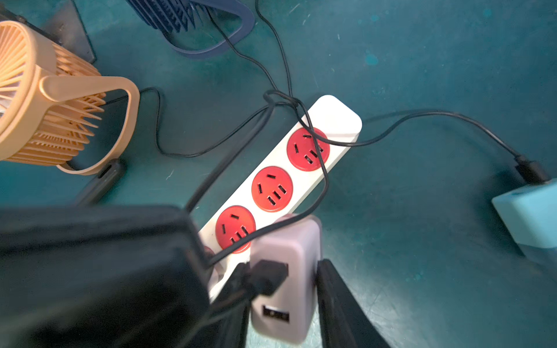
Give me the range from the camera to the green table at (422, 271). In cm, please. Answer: That's 16.3 cm.
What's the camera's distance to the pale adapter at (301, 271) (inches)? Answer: The pale adapter at (301, 271) sits about 3.0 in away.
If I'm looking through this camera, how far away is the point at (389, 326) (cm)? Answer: The point at (389, 326) sits about 16.1 cm away.
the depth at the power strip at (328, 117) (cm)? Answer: It's about 18.2 cm away.
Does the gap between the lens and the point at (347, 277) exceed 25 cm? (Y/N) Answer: N
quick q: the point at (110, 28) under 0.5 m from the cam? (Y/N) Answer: Y
